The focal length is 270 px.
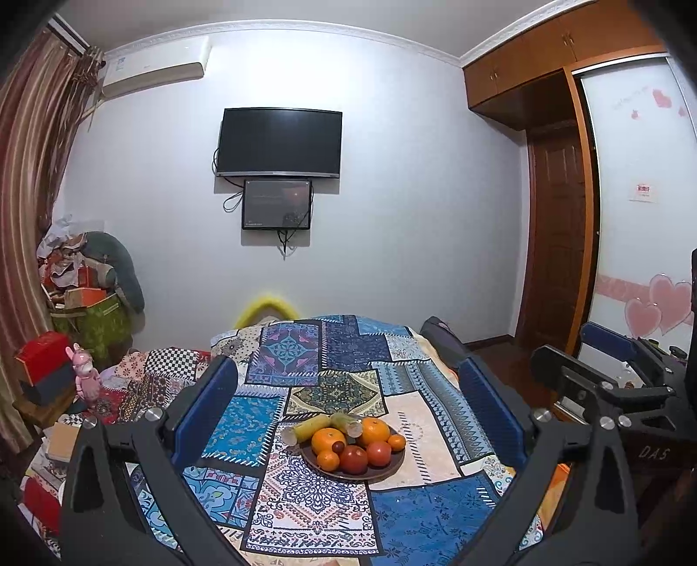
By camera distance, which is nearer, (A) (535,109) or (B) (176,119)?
(B) (176,119)

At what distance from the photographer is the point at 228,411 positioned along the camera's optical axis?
51.6cm

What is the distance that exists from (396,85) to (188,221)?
1672mm

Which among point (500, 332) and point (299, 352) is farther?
point (500, 332)

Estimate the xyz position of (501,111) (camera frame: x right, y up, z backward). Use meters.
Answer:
(1.218, 1.359, -1.578)

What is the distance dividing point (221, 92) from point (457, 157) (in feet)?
5.63

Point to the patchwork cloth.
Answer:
(431, 518)

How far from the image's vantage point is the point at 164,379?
0.79 meters

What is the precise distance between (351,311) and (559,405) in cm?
146.2

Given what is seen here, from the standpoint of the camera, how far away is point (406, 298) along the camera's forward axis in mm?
1846

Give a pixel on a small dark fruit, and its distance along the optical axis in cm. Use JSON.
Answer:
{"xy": [337, 447], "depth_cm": 37.3}

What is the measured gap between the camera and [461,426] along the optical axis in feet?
1.50

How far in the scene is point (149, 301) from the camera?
4.513ft

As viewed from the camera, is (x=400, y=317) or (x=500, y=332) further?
(x=500, y=332)

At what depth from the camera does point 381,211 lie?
5.501 ft

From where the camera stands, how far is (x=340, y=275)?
168.7cm

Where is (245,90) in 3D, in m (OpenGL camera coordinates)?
(-0.658, 1.208, -1.289)

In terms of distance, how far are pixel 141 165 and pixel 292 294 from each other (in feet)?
4.39

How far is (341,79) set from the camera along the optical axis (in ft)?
4.66
